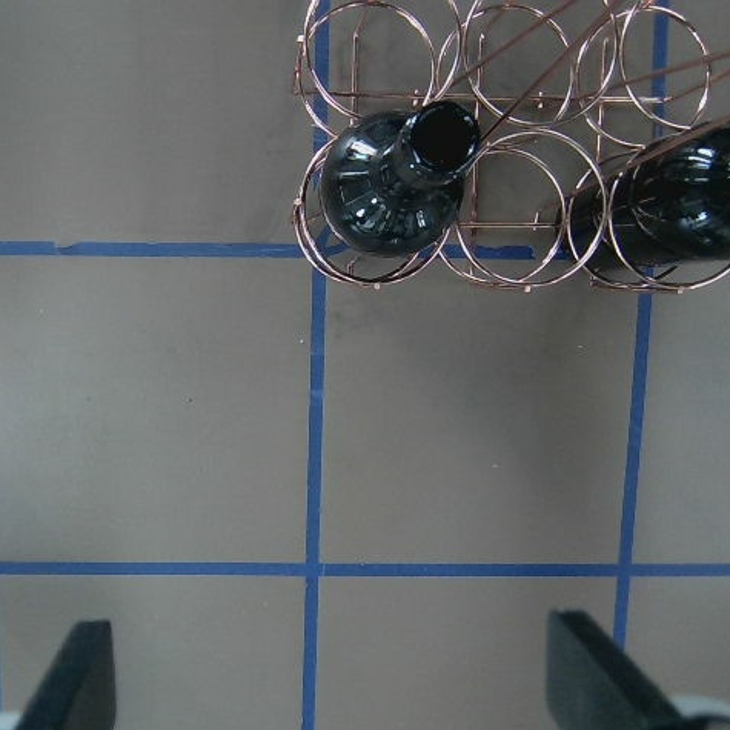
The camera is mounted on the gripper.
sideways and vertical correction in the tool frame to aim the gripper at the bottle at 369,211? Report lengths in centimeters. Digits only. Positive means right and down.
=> 3, -12
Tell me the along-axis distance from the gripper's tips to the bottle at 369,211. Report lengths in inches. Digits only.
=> 8
